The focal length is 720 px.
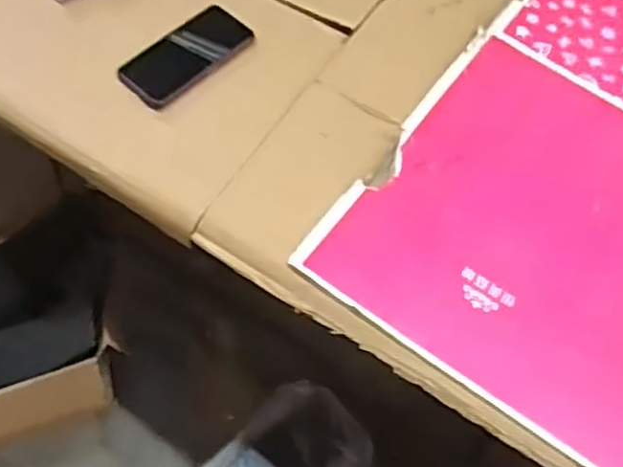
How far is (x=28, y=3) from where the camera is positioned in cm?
91.1

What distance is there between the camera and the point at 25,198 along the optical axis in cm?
165.2

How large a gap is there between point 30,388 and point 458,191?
691 mm

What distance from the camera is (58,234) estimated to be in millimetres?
1273

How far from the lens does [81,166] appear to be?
806 millimetres

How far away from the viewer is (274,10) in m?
0.934

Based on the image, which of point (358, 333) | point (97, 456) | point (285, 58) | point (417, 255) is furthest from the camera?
point (97, 456)

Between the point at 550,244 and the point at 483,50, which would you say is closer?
the point at 550,244

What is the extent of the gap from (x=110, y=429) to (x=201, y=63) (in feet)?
2.482

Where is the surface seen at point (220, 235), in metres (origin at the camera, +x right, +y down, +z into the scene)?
(-0.099, 0.004, 0.767)

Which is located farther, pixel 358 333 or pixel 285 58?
pixel 285 58

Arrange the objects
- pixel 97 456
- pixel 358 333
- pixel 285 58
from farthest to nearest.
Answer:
pixel 97 456 → pixel 285 58 → pixel 358 333

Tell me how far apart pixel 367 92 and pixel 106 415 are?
2.619 ft

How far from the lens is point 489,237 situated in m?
0.823

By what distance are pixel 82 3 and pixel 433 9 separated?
0.446m

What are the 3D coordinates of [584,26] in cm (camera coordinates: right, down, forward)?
(33.6, -25.6, 96.7)

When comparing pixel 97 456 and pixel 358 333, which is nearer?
pixel 358 333

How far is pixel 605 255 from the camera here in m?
0.818

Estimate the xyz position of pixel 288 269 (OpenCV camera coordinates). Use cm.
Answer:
(-2.6, 3.9, 75.8)

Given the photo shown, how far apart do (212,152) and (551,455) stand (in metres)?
0.483

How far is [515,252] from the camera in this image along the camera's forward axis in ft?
2.684

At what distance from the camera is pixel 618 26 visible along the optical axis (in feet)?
3.194

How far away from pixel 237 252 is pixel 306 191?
110 mm
